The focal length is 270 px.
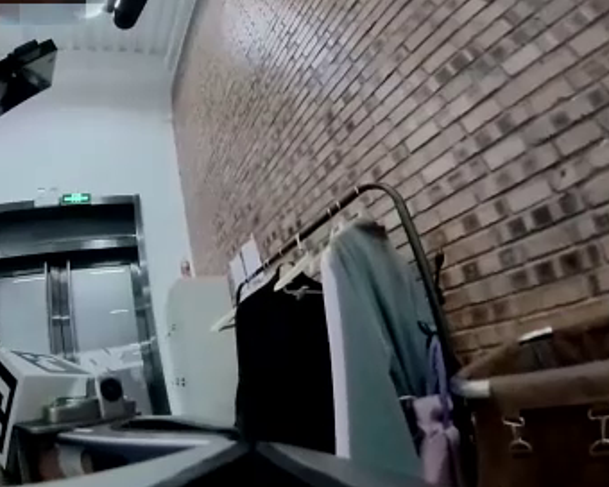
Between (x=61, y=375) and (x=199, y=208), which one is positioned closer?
(x=61, y=375)

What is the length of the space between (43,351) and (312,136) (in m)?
3.021

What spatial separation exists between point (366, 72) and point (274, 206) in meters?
0.786

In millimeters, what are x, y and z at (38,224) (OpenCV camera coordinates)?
(-2848, -388, 2178)

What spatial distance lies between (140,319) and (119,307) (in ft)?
0.906

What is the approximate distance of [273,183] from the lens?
1517 mm

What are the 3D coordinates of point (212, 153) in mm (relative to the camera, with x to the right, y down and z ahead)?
(-766, -806, 2276)

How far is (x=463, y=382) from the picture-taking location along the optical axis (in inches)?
12.85

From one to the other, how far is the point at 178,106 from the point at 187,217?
5.167 feet

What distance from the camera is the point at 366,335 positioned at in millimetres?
449

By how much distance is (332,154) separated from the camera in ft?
3.810

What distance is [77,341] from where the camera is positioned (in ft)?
6.656

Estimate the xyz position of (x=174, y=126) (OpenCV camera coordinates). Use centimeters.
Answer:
(-169.6, -168.5, 345.3)

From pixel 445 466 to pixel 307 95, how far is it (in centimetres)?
144.0

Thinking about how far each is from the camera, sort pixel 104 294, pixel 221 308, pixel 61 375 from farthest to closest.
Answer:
pixel 104 294 > pixel 221 308 > pixel 61 375

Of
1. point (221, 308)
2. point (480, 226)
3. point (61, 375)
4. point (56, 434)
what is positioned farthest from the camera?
point (221, 308)

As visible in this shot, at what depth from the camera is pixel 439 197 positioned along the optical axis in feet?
2.631

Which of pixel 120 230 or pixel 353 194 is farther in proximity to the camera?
pixel 120 230

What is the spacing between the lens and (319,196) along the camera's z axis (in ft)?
4.003

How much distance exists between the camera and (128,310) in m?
2.435

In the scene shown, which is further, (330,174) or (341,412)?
(330,174)

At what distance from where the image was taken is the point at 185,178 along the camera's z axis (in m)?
2.983

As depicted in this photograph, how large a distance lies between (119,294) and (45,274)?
0.852 m
